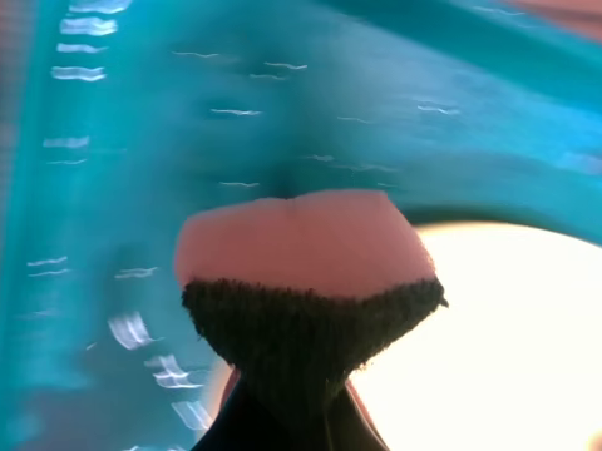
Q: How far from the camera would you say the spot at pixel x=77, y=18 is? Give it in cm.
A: 13.2 centimeters.
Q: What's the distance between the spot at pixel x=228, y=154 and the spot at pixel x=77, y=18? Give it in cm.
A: 6.6 centimeters.
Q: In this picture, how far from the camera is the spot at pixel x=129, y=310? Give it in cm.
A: 16.7 centimeters.
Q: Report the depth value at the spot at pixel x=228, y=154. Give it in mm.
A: 148 millimeters.
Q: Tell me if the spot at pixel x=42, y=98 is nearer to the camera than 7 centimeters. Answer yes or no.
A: No.
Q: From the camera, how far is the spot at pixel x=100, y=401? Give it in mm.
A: 182 millimeters.
